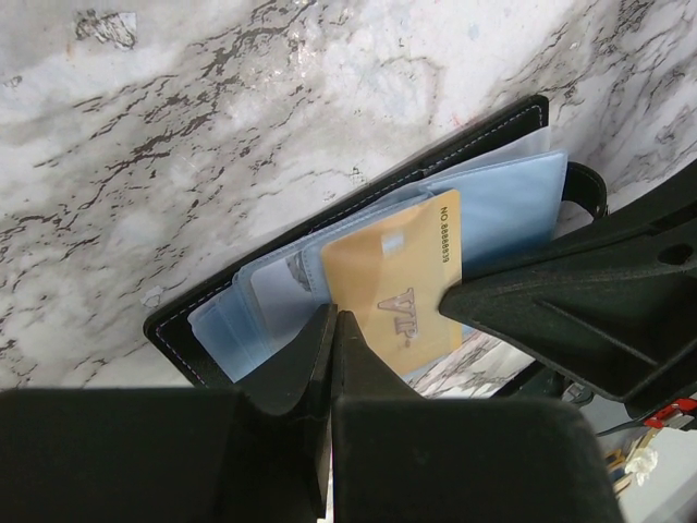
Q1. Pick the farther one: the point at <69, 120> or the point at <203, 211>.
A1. The point at <203, 211> is further away.

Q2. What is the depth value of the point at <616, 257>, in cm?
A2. About 14.7 cm.

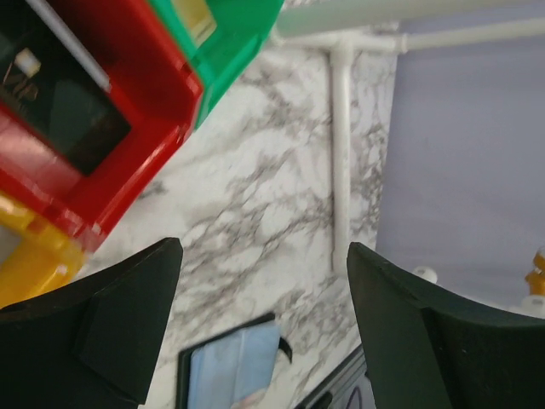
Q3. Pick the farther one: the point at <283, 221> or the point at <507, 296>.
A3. The point at <507, 296> is further away.

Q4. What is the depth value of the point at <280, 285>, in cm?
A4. About 47.0 cm.

